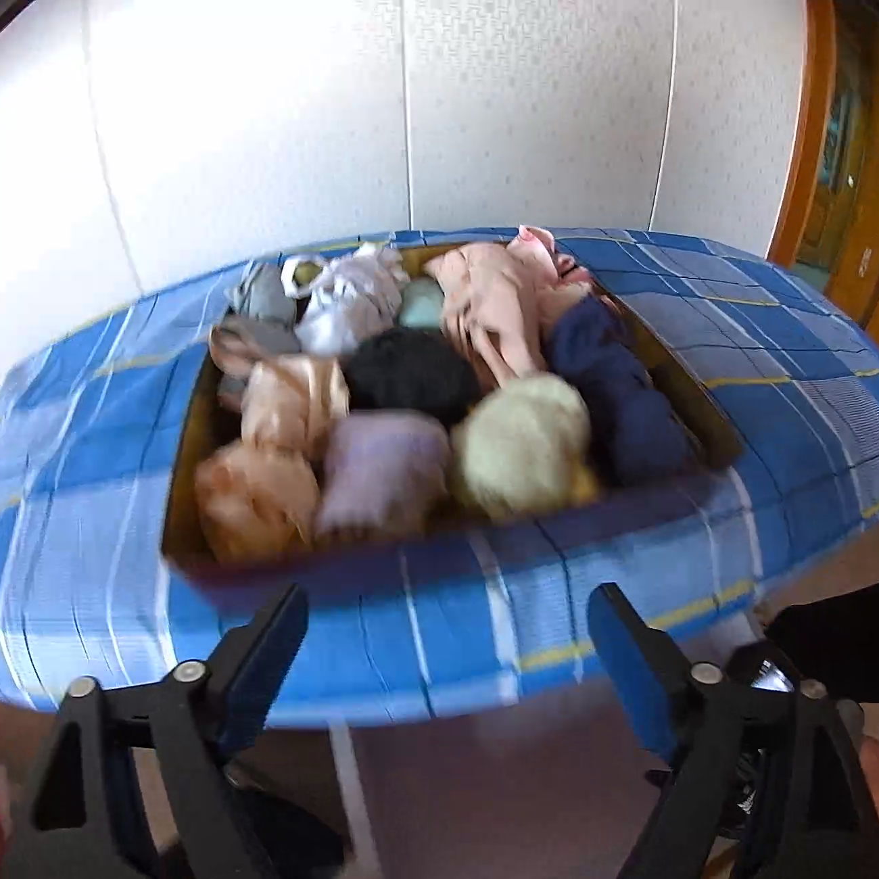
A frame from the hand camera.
Query: The arm sets a ruler down so it separates the pale yellow fluffy ball from the lilac knitted roll at column 383, row 474. Which side of the ruler is the lilac knitted roll at column 383, row 474 on in the image, right or left?
A) left
B) right
Result: A
Query: If the pale yellow fluffy ball should be pushed toward the lilac knitted roll at column 383, row 474, do the fingers go on its left or right side in the camera image?
A) left
B) right
Result: B
